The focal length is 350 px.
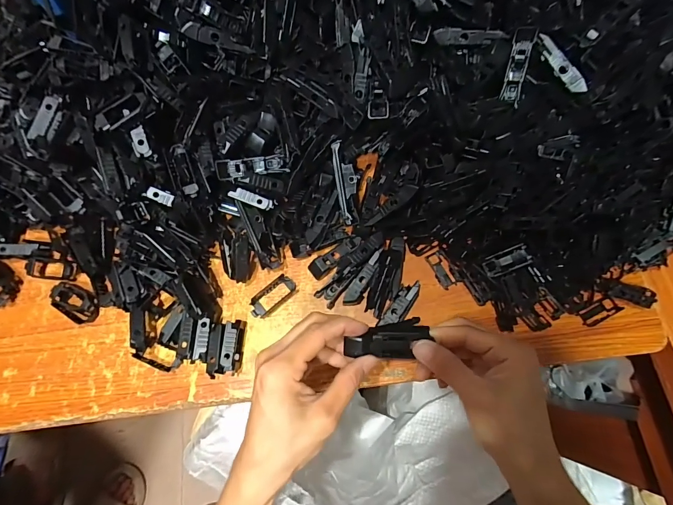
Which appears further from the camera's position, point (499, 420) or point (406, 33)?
point (406, 33)

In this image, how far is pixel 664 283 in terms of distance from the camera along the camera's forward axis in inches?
13.68

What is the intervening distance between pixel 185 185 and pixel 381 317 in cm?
23.4

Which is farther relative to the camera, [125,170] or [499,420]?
[125,170]

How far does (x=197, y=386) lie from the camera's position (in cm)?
33.9

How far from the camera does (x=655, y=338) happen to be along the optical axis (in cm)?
33.4

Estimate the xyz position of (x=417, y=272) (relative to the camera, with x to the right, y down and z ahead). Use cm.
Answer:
(8.5, 2.1, 36.8)

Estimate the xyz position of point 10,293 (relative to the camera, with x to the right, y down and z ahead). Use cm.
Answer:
(-34.5, 4.3, 37.1)

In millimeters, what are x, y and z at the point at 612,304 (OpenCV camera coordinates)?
(271, 51, 345)

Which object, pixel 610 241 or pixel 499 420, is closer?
pixel 499 420

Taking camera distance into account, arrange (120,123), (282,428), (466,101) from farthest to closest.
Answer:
(466,101)
(120,123)
(282,428)

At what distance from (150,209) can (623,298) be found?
18.73 inches

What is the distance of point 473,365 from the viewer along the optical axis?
11.09 inches

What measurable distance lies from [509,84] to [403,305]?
9.20 inches

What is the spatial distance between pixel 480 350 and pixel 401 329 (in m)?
0.057

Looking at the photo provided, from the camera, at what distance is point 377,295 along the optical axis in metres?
0.341

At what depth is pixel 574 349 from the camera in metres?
0.332

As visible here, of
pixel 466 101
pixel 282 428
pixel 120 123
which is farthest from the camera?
pixel 466 101

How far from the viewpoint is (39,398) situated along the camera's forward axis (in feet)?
1.114

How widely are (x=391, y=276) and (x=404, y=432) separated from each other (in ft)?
0.631

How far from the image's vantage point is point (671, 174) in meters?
0.327

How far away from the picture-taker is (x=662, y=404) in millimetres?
354

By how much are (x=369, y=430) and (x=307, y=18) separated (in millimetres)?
527
